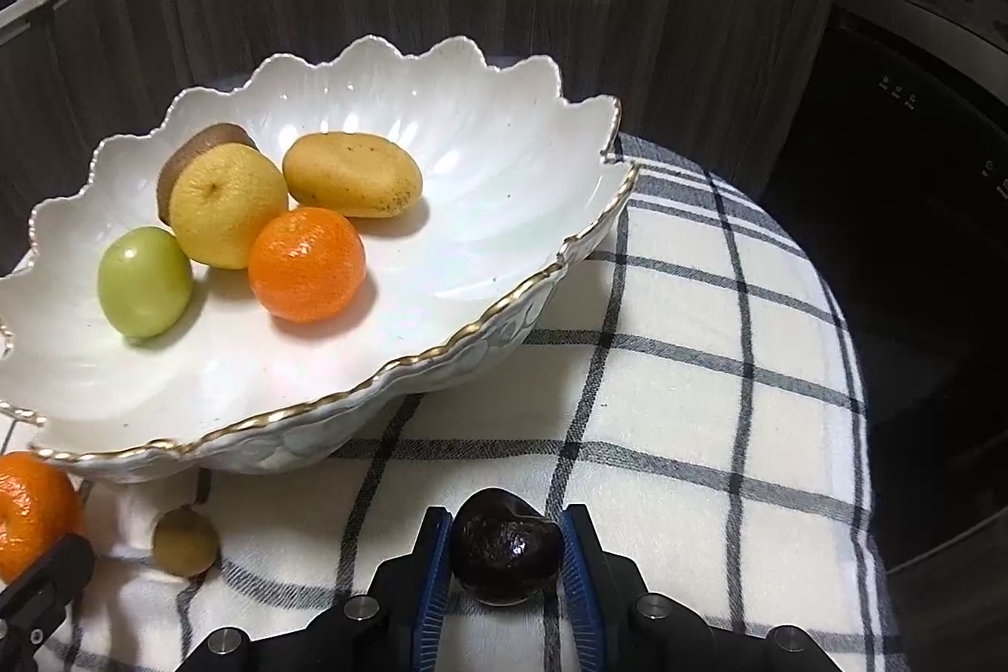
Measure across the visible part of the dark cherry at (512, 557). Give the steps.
True span ≈ 2.9 cm
Edges: (455, 518), (549, 583)
Span in the image = √((549 − 455)² + (583 − 518)²) = 114 px
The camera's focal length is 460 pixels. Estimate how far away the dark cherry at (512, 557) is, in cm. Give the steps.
Distance from the camera = focal length × true span / span in the image = 460 × 2.9 / 114 = 11.7 cm
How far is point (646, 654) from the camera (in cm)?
6.6
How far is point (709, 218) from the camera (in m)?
0.238
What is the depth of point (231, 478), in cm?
14.2
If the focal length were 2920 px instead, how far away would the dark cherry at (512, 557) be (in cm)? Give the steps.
Distance from the camera = focal length × true span / span in the image = 2920 × 2.9 / 114 = 74.3 cm
